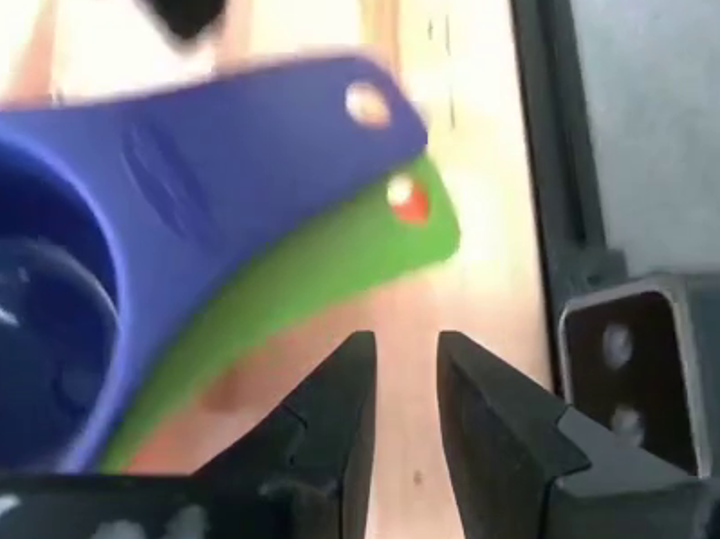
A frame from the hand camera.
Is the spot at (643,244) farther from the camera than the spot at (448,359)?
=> Yes.
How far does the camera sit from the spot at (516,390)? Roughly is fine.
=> 8 cm.
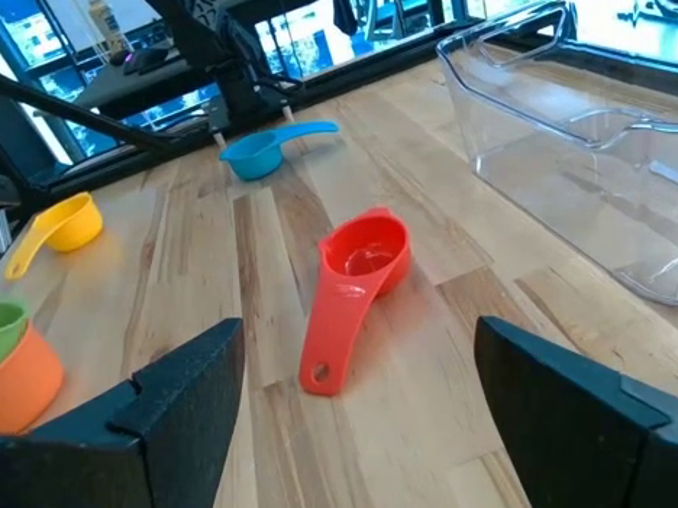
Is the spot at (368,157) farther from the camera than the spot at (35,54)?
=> No.
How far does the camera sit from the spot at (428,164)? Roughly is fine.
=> 45 cm.
